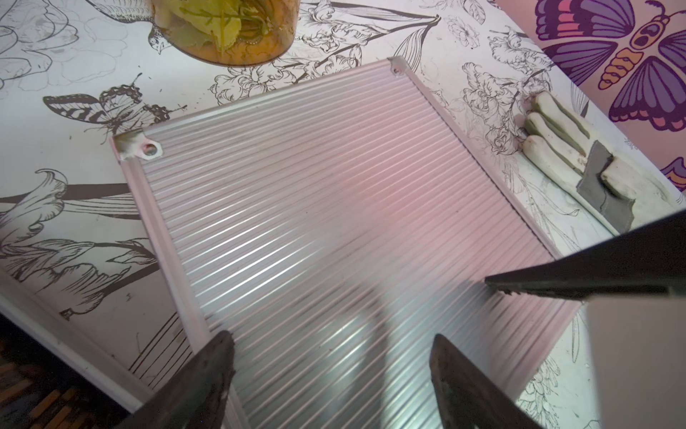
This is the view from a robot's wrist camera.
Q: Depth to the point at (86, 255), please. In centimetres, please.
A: 14.5 cm
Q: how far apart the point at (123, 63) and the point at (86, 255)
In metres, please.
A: 0.151 m
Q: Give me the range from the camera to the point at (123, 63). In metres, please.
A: 0.198 m
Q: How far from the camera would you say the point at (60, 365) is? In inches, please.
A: 4.2 in
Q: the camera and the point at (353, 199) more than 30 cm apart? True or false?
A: false
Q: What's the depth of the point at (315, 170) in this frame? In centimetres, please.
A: 14.0 cm
